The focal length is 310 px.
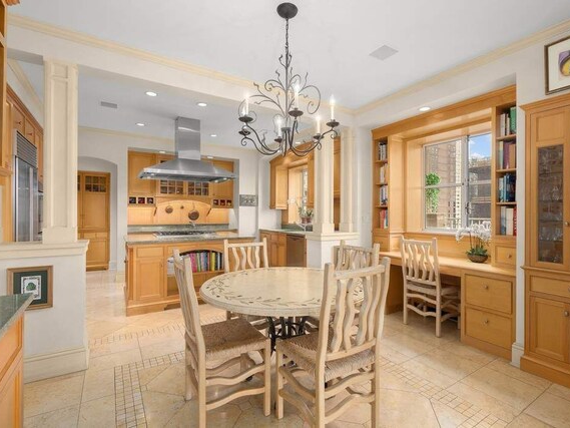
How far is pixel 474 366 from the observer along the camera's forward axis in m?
2.51

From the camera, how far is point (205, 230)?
691cm

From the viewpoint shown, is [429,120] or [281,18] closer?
[281,18]

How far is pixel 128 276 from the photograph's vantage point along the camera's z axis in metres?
3.89

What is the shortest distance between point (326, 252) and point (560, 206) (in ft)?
7.67

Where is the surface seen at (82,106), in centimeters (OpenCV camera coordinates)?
(-272, -144, 429)

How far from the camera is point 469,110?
10.4 ft

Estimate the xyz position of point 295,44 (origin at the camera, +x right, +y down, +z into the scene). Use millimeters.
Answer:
(86, -1418, 2608)

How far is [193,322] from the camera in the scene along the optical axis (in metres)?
1.70

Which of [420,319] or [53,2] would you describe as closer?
[53,2]

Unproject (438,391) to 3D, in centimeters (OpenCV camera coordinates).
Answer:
(108, 125, 216)

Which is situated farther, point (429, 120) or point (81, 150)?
point (81, 150)

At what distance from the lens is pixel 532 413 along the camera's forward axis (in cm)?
190

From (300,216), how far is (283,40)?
4.15 m

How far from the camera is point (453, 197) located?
3872mm

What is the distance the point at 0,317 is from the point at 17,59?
236cm

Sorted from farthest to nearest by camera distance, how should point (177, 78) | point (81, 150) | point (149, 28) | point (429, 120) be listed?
1. point (81, 150)
2. point (429, 120)
3. point (177, 78)
4. point (149, 28)

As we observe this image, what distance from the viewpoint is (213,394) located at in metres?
2.14

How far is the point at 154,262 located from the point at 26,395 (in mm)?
1906

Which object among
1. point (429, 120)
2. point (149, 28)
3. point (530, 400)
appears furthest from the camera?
point (429, 120)

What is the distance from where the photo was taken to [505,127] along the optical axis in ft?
9.37

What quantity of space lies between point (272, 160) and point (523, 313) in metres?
5.30

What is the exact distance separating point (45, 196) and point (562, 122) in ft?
12.9
